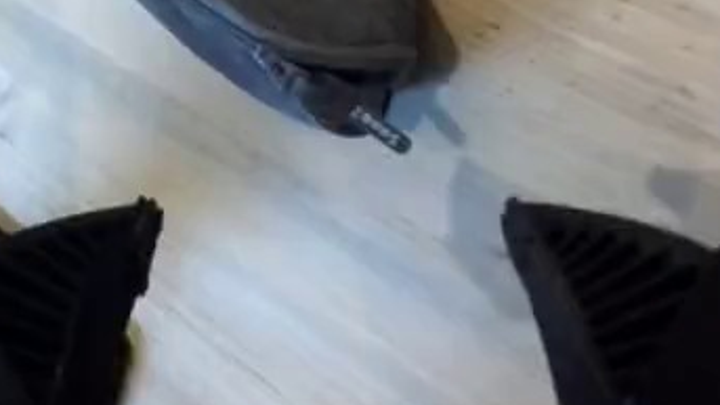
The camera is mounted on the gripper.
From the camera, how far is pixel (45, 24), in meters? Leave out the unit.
0.472
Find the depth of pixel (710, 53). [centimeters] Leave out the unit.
28.1
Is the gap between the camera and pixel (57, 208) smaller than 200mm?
no
